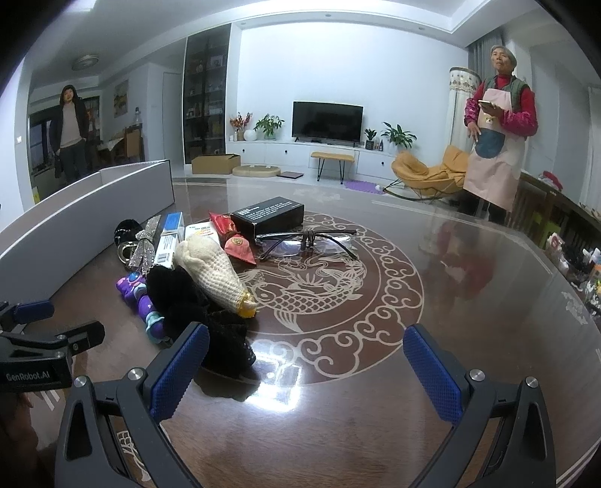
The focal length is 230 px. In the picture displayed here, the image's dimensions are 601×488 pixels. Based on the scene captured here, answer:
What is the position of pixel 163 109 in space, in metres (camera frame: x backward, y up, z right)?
(-2.802, 2.510, -2.367)

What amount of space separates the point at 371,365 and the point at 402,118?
319.8cm

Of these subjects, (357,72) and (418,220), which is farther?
(357,72)

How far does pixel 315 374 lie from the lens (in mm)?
166

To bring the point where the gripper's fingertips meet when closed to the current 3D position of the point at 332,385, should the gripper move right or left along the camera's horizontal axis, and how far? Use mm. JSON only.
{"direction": "right", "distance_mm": 22}

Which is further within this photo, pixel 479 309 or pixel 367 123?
pixel 367 123

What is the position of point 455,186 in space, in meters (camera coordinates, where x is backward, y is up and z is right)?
(-1.705, 0.641, 1.392)

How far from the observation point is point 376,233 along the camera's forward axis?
14.80 inches

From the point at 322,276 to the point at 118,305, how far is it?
0.251 meters

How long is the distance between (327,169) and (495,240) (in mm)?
2624

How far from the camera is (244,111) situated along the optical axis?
9.275 feet

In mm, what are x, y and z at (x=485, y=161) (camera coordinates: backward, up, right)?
(-967, 568, 1087)

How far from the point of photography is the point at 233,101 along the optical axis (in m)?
2.767

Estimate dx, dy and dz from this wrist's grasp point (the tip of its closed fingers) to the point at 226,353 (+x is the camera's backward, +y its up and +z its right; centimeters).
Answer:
(-2.1, -3.3, -5.5)

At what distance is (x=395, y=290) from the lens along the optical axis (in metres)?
0.256

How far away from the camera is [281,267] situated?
28.5 cm

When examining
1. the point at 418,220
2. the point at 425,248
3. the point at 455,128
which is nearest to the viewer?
the point at 425,248

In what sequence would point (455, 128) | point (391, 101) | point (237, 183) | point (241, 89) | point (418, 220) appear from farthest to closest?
1. point (241, 89)
2. point (391, 101)
3. point (455, 128)
4. point (237, 183)
5. point (418, 220)

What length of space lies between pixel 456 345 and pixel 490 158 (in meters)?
1.373

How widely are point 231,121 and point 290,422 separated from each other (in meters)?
3.668

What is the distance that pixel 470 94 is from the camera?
1692 millimetres

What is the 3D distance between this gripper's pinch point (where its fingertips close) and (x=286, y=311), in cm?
9.7

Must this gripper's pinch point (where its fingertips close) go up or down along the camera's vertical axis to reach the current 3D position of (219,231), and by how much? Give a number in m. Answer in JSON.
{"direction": "up", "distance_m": 0.072}

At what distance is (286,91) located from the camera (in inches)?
101.63

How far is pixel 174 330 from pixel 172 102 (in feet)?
14.399

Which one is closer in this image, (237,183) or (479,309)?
(479,309)

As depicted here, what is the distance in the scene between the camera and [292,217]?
362 millimetres
